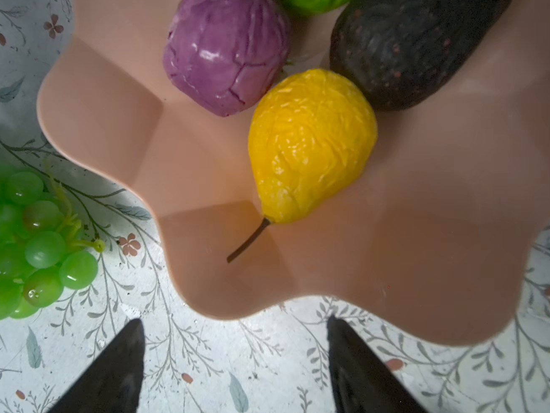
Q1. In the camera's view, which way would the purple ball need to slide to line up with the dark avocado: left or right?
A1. right

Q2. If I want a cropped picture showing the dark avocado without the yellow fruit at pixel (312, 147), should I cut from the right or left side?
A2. left

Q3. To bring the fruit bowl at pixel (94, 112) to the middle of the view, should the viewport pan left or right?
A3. left

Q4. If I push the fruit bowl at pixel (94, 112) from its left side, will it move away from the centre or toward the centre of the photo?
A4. toward the centre

